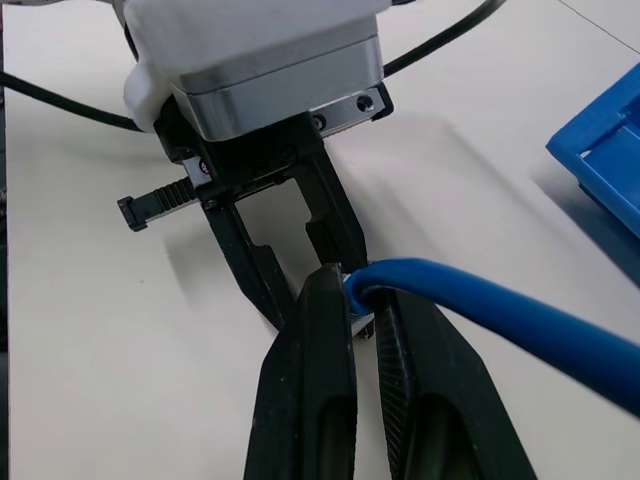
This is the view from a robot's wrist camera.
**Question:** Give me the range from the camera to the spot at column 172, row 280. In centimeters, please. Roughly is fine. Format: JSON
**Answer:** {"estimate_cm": 16}

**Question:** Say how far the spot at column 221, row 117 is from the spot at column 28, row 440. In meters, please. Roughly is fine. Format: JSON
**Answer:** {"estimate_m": 0.13}

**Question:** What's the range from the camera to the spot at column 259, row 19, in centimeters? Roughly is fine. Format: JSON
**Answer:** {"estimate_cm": 8}

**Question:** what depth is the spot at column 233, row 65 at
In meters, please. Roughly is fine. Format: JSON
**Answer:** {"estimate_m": 0.08}

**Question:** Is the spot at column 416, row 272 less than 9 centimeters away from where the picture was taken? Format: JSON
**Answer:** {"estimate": true}

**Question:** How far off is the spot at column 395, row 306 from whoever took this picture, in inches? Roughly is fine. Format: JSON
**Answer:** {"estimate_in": 3}

